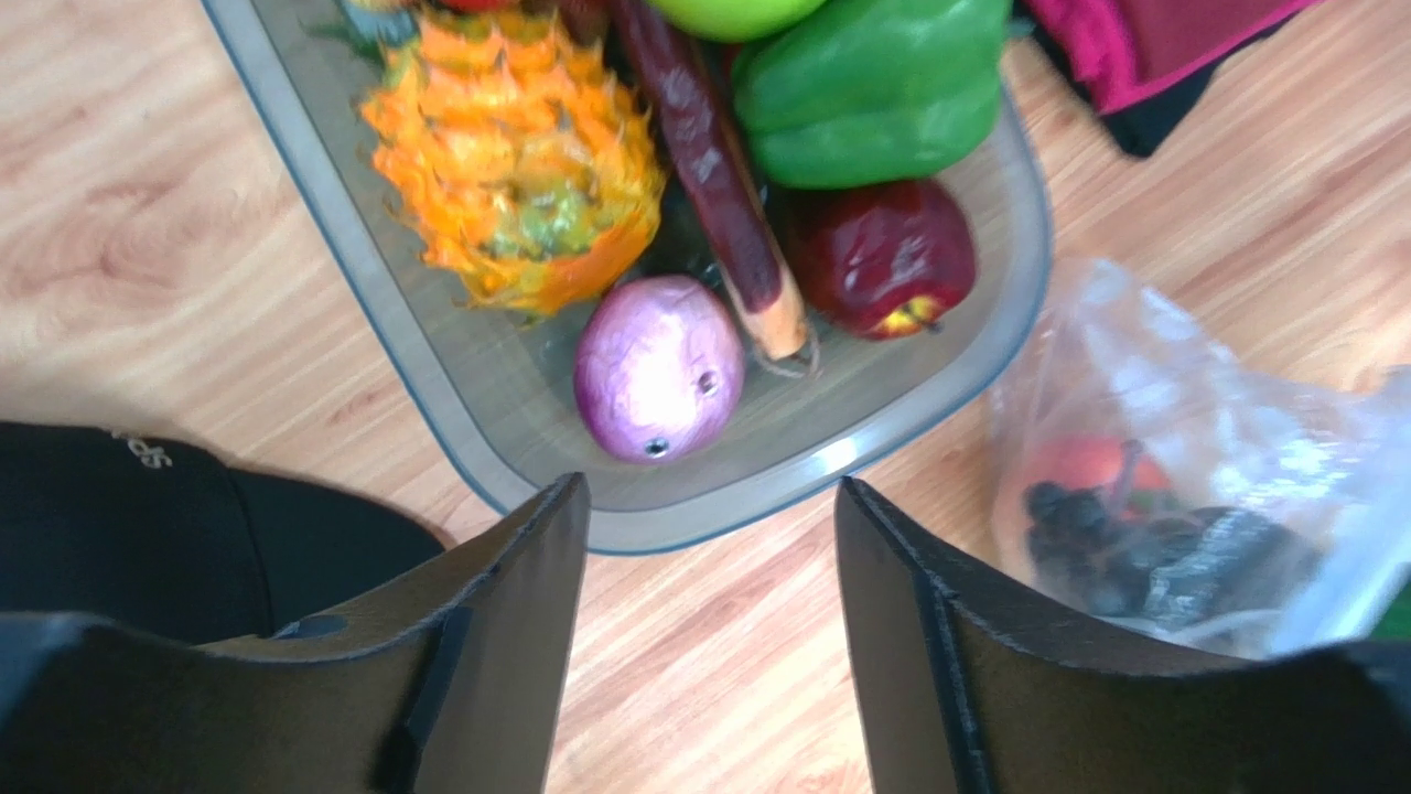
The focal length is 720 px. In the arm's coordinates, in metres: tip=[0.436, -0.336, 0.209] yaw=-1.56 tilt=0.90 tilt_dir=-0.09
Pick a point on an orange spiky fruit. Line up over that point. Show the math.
Orange spiky fruit: at (516, 150)
Spot straight below the gripper: (669, 458)
Gap right in the picture ~ -0.054 m
Gap up in the picture ~ 0.100 m
Picture right, in the arm's axes = (cos(yaw), sin(yaw)) = (cos(-1.56), sin(-1.56)) = (0.011, -1.000)
Picture up, in the arm's axes = (-sin(yaw), cos(yaw)) = (1.000, 0.011)
Move = gap right * picture right + gap up * picture up = -0.054 * (0.011, -1.000) + 0.100 * (1.000, 0.011) = (0.099, 0.055) m
Target = tip + move = (0.436, -0.336) + (0.099, 0.055) = (0.535, -0.281) m
Distance to move = sqrt(0.099**2 + 0.055**2) = 0.113 m
Lined up already (within 0.02 m)? 0.113 >= 0.02, so no
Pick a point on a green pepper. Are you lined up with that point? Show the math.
Green pepper: at (869, 89)
Spot straight below the gripper: (669, 458)
Gap right in the picture ~ 0.056 m
Gap up in the picture ~ 0.120 m
Picture right, in the arm's axes = (cos(yaw), sin(yaw)) = (cos(-1.56), sin(-1.56)) = (0.011, -1.000)
Picture up, in the arm's axes = (-sin(yaw), cos(yaw)) = (1.000, 0.011)
Move = gap right * picture right + gap up * picture up = 0.056 * (0.011, -1.000) + 0.120 * (1.000, 0.011) = (0.121, -0.055) m
Target = tip + move = (0.436, -0.336) + (0.121, -0.055) = (0.557, -0.391) m
Distance to move = sqrt(0.121**2 + (-0.055)**2) = 0.133 m
Lined up (within 0.02 m)? 0.133 >= 0.02, so no
